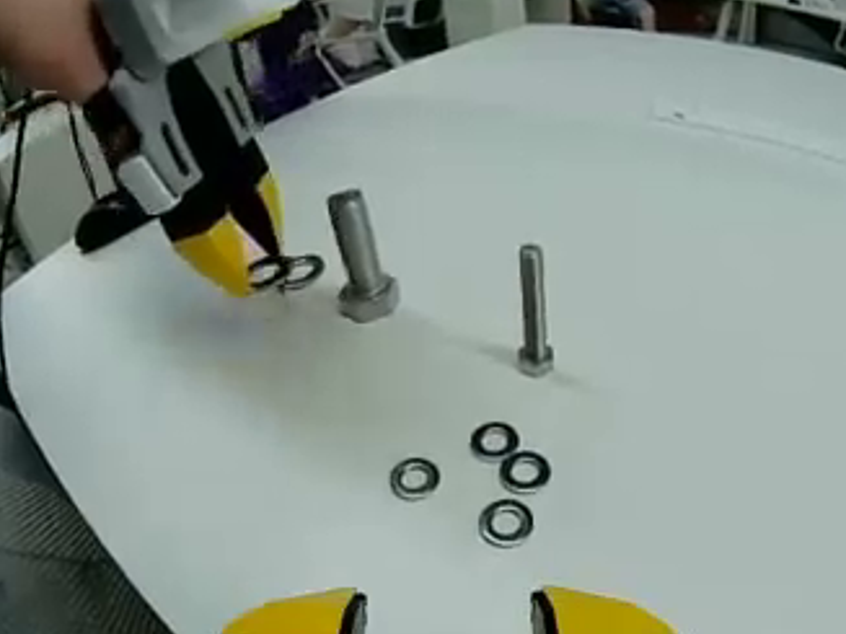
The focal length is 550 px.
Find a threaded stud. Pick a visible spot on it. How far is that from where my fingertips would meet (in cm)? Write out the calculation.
Where the fingertips would meet: pixel (467, 578), depth ≈ 12.8 cm
Threaded stud: pixel (360, 254), depth ≈ 28.1 cm
Ahead = object depth - fingertip depth = 28.1 - 12.8 = 15.3 cm
Right of the fingertips ≈ -4.3 cm
Down from the fingertips ≈ -10.8 cm
Distance = √(ahead² + right² + down²) = √(15.3² + (-4.3)² + (-10.8)²) = 19.2 cm
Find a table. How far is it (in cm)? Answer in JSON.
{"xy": [805, 335], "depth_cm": 23.3}
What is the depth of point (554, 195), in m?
0.378
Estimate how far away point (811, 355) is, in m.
0.222
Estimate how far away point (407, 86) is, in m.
0.704
